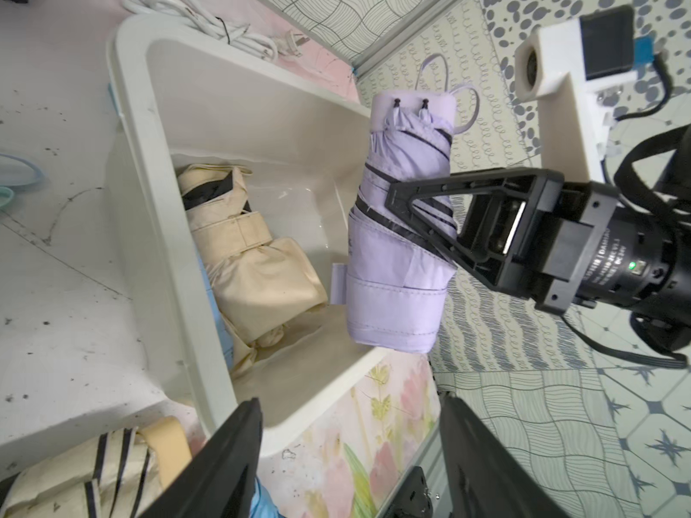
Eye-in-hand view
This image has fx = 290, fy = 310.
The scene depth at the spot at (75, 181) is 225 millimeters.
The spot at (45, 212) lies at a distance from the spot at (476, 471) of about 290 millimeters.
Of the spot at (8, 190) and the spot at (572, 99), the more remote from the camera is the spot at (8, 190).
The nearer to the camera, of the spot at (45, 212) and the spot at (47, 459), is the spot at (47, 459).
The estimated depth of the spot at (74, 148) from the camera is 228 millimeters.
